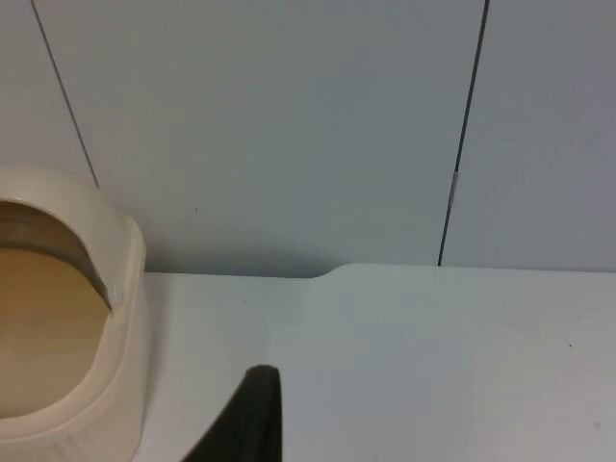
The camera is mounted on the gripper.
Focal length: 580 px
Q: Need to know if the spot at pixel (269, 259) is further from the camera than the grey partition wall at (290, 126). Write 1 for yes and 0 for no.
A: 1
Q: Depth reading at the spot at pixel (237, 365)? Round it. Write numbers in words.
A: sixty-two centimetres
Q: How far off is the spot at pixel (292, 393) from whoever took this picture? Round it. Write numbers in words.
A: fifty-nine centimetres
